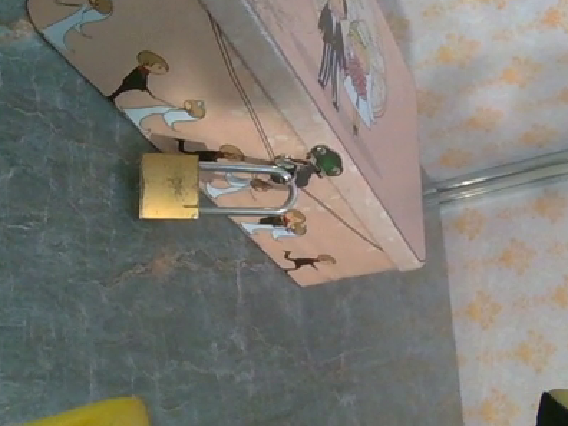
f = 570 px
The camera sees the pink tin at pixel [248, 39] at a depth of 22.1 centimetres.
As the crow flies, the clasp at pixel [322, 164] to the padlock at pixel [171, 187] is 7.0 centimetres.
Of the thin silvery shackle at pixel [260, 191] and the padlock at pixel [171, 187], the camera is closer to the padlock.
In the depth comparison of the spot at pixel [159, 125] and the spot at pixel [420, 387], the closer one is the spot at pixel [159, 125].
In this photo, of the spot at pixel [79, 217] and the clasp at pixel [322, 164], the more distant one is the clasp at pixel [322, 164].
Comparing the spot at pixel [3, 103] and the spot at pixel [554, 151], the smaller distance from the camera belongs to the spot at pixel [3, 103].
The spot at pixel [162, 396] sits 25.0 centimetres from the camera.
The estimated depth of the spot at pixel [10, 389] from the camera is 19.2 centimetres.
